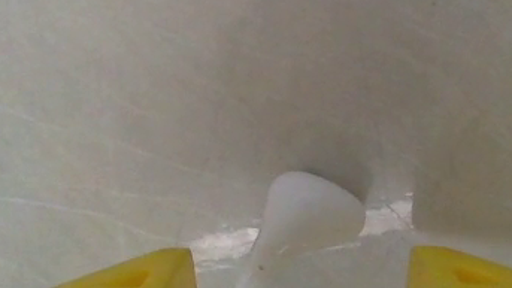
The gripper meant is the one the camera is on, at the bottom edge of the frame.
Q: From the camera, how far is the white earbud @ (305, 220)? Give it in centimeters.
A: 10.3
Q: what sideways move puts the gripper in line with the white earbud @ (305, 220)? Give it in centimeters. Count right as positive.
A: +0.1
